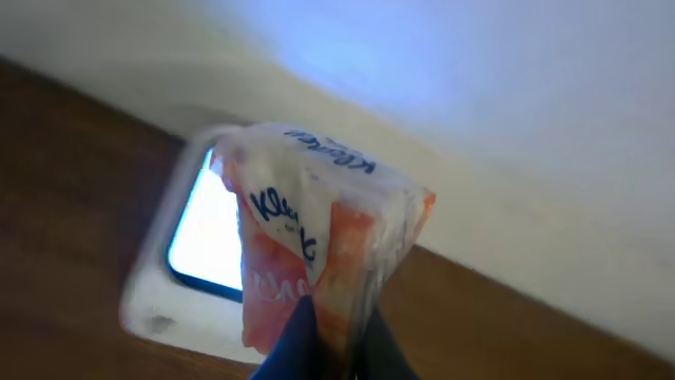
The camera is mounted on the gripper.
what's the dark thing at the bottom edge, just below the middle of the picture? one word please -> gripper
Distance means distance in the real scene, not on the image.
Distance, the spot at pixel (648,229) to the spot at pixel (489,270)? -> A string stretched from the spot at pixel (648,229) to the spot at pixel (489,270) would measure 126 mm.
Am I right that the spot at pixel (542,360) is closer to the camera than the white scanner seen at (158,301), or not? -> No
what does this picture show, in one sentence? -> a gripper holding a crumpled orange and white packet in front of a blurry white device with a glowing panel.
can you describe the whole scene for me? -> a dark gripper at the bottom is holding up a crumpled orange and white packet with dark and white lettering on it. behind it, out of focus, is a white device with a brightly lit panel on a dark brown surface. a large pale area with a bluish glow fills the upper right.
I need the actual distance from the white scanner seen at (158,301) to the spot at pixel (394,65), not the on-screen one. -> Measured in 3D, the distance from the white scanner seen at (158,301) to the spot at pixel (394,65) is 181 mm.
